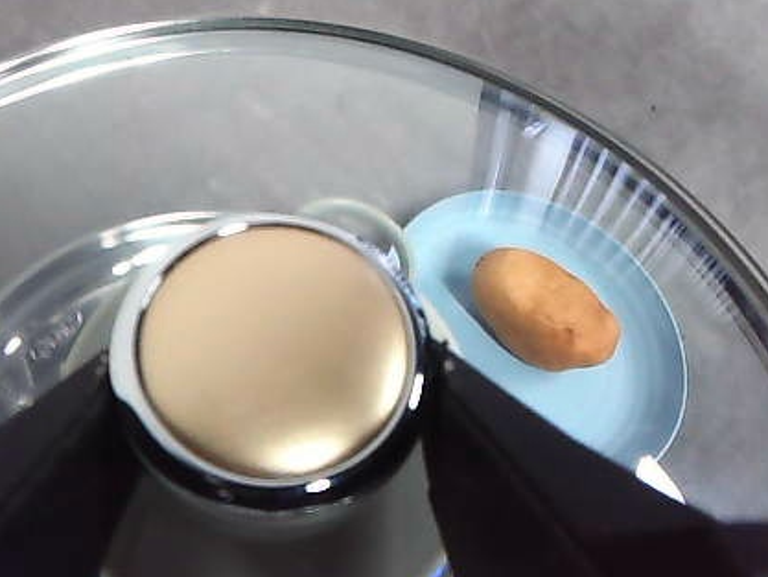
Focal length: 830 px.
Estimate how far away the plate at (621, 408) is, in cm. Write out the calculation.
Real size ≈ 20.1 cm
Opposite edges: (424, 212), (683, 407)
Size in the image = √((683 - 424)² + (407 - 212)²) = 324 px
Distance from the camera = focal length × real size / size in the image = 830 × 20.1 / 324 = 51.5 cm
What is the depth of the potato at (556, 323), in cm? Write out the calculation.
Real size ≈ 9.2 cm
Opposite edges: (475, 269), (609, 358)
Size in the image = √((609 - 475)² + (358 - 269)²) = 161 px
Distance from the camera = focal length × real size / size in the image = 830 × 9.2 / 161 = 47.4 cm
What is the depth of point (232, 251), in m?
0.113
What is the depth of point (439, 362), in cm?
11.8
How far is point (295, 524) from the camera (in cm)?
10.2
